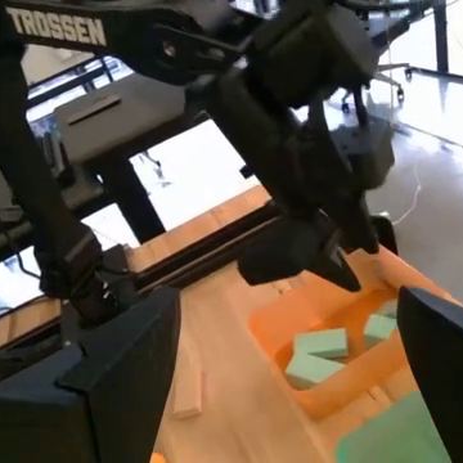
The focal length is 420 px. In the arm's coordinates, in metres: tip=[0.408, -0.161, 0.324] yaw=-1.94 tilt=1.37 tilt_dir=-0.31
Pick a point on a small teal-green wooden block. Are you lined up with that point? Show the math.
Small teal-green wooden block: at (381, 326)
Spot straight below the gripper: below the picture
Gap right in the picture ≈ 0.046 m
Gap up in the picture ≈ 0.249 m
Picture right, in the arm's axes = (cos(yaw), sin(yaw)) = (cos(-1.94), sin(-1.94)) = (-0.361, -0.933)
Picture up, in the arm's axes = (-sin(yaw), cos(yaw)) = (0.933, -0.361)
Move = gap right · picture right + gap up · picture up = 0.046 · (-0.361, -0.933) + 0.249 · (0.933, -0.361) = (0.216, -0.133) m
Goal = tip + move = (0.408, -0.161) + (0.216, -0.133) = (0.624, -0.294) m
Length of the move = √(0.216² + (-0.133)²) = 0.254 m
Lined up (within 0.02 m)? 0.254 ≥ 0.02, so no
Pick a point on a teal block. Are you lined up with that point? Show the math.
Teal block: at (324, 342)
Spot straight below the gripper: below the picture
Gap right in the picture ≈ -0.020 m
Gap up in the picture ≈ 0.254 m
Picture right, in the arm's axes = (cos(yaw), sin(yaw)) = (cos(-1.94), sin(-1.94)) = (-0.361, -0.933)
Picture up, in the arm's axes = (-sin(yaw), cos(yaw)) = (0.933, -0.361)
Move = gap right · picture right + gap up · picture up = -0.020 · (-0.361, -0.933) + 0.254 · (0.933, -0.361) = (0.244, -0.073) m
Goal = tip + move = (0.408, -0.161) + (0.244, -0.073) = (0.652, -0.234) m
Length of the move = √(0.244² + (-0.073)²) = 0.255 m
Lined up (within 0.02 m)? 0.255 ≥ 0.02, so no
